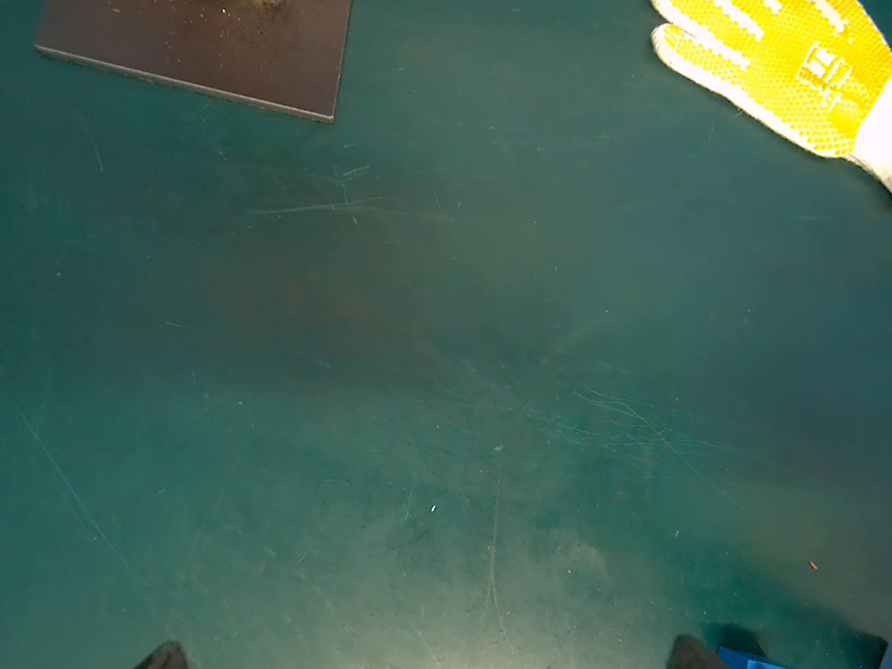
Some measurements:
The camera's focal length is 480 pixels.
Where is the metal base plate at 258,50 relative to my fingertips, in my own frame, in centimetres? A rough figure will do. left 9 centimetres, up 11 centimetres, forward 24 centimetres
